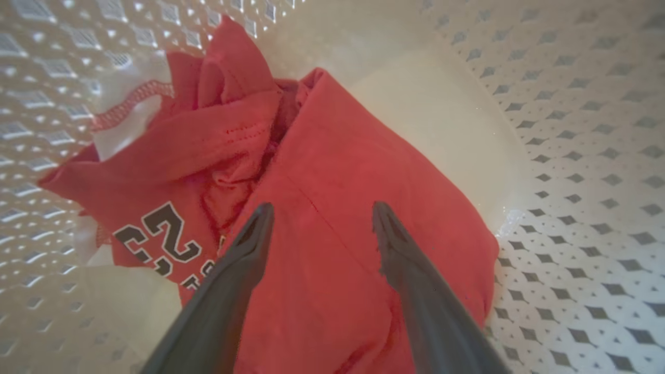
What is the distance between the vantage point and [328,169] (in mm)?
134

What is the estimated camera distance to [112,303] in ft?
0.453

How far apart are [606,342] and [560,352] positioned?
1.8 centimetres

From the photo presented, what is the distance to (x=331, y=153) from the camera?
5.30 inches

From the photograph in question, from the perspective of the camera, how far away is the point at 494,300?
141 mm

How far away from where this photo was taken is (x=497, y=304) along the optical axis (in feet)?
0.455

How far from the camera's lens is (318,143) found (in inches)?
5.21

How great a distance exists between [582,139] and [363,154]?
0.094 meters

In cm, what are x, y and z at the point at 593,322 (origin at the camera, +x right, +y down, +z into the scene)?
(11.3, 6.2, 10.2)

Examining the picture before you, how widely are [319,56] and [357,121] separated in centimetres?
3.9

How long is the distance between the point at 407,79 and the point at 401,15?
1.35 inches

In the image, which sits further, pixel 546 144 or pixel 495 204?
pixel 495 204

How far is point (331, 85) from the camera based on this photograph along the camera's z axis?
5.21 inches

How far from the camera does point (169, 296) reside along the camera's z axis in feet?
0.471

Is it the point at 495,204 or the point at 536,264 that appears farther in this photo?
the point at 495,204

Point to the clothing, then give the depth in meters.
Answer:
[353, 172], 0.137 meters

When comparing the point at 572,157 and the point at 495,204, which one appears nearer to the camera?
the point at 572,157

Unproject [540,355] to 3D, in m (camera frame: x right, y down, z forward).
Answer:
(0.096, 0.081, 0.111)
